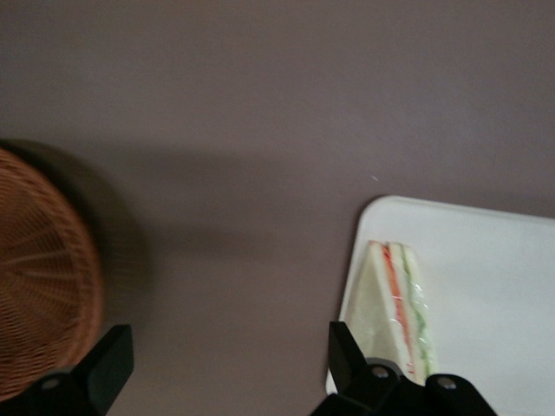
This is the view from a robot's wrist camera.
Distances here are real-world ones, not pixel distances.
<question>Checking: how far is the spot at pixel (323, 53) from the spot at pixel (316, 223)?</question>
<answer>~172 mm</answer>
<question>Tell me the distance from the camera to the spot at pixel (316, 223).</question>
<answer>~364 mm</answer>
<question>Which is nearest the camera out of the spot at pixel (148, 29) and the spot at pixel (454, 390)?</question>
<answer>the spot at pixel (454, 390)</answer>
